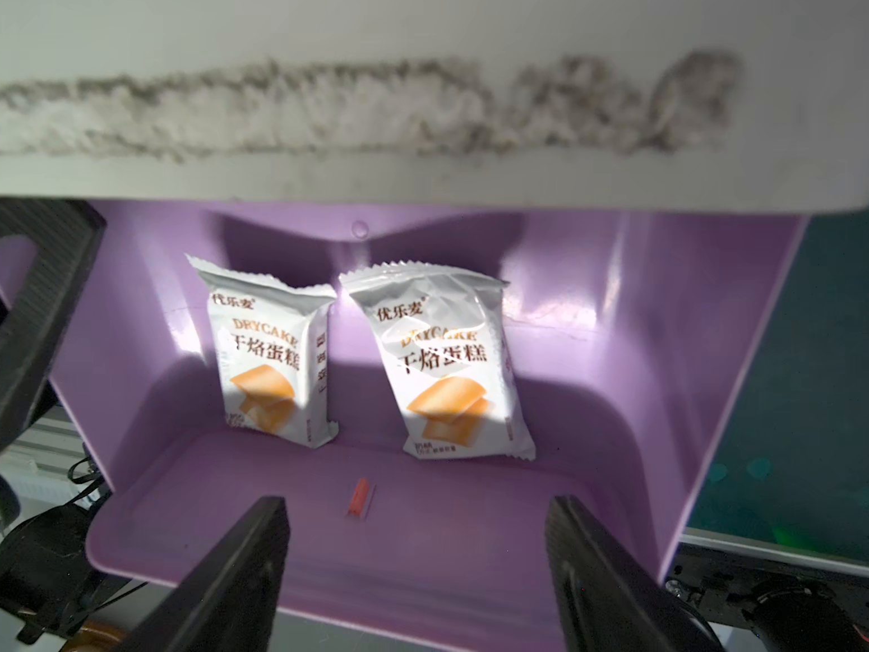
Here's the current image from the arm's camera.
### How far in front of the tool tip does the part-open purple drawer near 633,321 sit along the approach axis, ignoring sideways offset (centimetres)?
The forward offset of the part-open purple drawer near 633,321 from the gripper's fingertips along the tool axis is 6.0 centimetres.

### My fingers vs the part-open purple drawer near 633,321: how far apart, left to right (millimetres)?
I need to move sideways to line up with the part-open purple drawer near 633,321, and the move is 85 millimetres to the right.

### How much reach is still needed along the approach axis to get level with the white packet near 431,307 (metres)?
The gripper's remaining advance to be level with the white packet near 431,307 is 0.065 metres.

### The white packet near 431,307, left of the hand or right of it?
With the gripper as reference, the white packet near 431,307 sits to the right.

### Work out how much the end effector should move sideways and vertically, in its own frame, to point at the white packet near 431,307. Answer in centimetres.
In the tool frame, pointing the fingers straight at the white packet near 431,307 calls for a shift of 1.1 centimetres to the right and 2.6 centimetres up.

